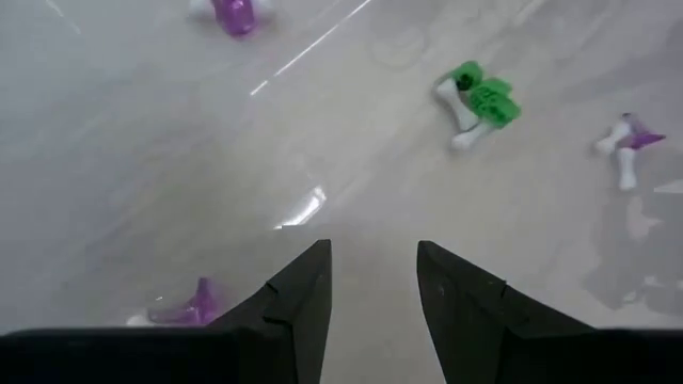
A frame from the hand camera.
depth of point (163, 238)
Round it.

12cm.

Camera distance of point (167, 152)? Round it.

12cm.

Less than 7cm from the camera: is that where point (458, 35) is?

No.

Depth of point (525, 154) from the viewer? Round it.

18cm.

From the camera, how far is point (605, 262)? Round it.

20cm.

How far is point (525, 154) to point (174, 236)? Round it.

17cm.

